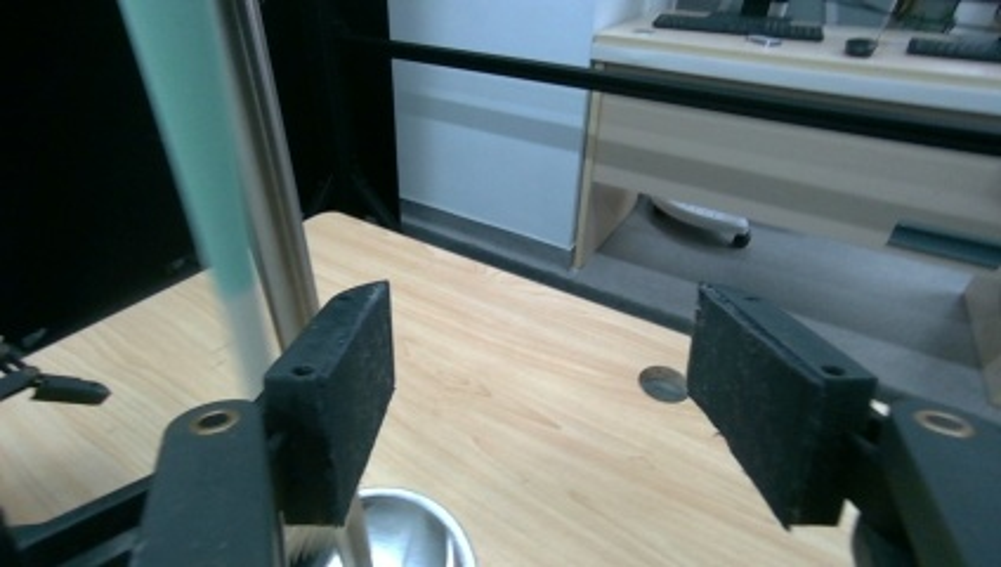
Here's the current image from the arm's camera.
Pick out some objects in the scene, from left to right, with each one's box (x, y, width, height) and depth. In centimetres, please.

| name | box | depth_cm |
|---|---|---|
| wooden desk | [0, 215, 850, 352] | 46.5 |
| wooden desk | [574, 17, 427, 250] | 123.5 |
| black computer mouse | [845, 38, 33, 19] | 117.9 |
| black keyboard | [907, 38, 94, 26] | 115.0 |

